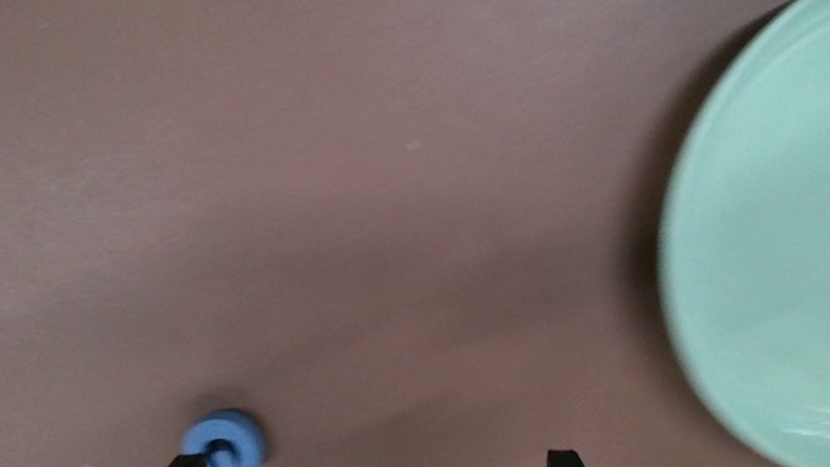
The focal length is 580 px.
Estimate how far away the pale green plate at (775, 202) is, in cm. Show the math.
True size ~ 15.8 cm
Edges: (773, 20), (773, 460)
Size in pixels = 460 - 20 = 440 px
Depth = focal length * true size / size in pixels = 580 * 15.8 / 440 = 20.8 cm
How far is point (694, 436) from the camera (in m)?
0.241
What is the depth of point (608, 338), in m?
0.233
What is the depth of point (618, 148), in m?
0.218
